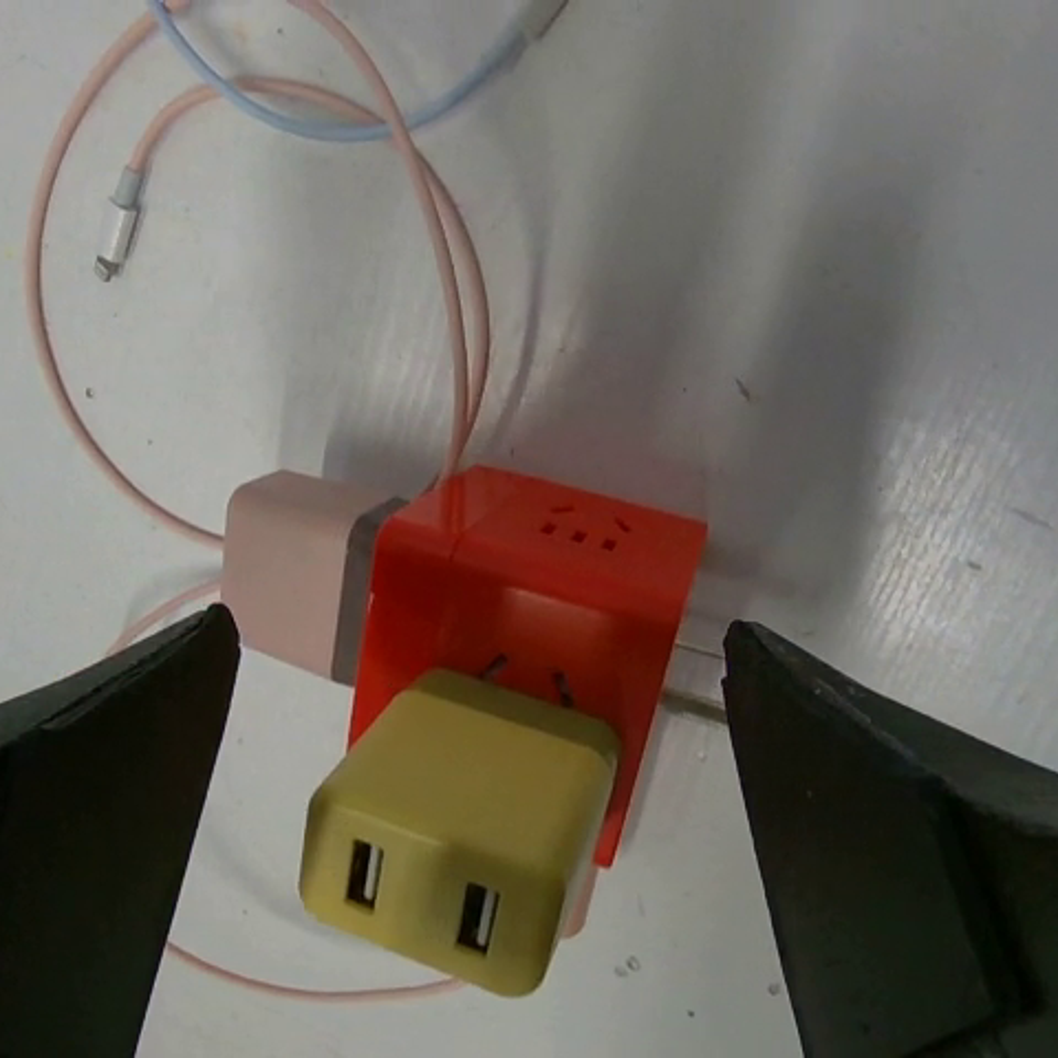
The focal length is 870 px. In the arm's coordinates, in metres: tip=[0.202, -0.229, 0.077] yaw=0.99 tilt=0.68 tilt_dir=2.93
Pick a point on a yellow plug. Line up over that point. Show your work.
Yellow plug: at (455, 825)
Where the gripper would land: (496, 617)
Error right in the image ≈ 0.007 m, ignoring height (the point only appears left of the landing spot because of the viewpoint)
Error up in the image ≈ -0.017 m
Image right, in the arm's axes = (cos(yaw), sin(yaw)) = (cos(0.99), sin(0.99)) = (0.549, 0.836)
Image up, in the arm's axes = (-sin(yaw), cos(yaw)) = (-0.836, 0.549)
Move = error right * image right + error up * image up = 0.007 * (0.549, 0.836) + (-0.017) * (-0.836, 0.549) = (0.018, -0.003) m
Goal = tip + move = (0.202, -0.229) + (0.018, -0.003) = (0.220, -0.232) m
Distance to move = sqrt(0.018^2 + (-0.003)^2) = 0.018 m
Lined up already (within 0.02 m)? 0.018 < 0.02, so yes
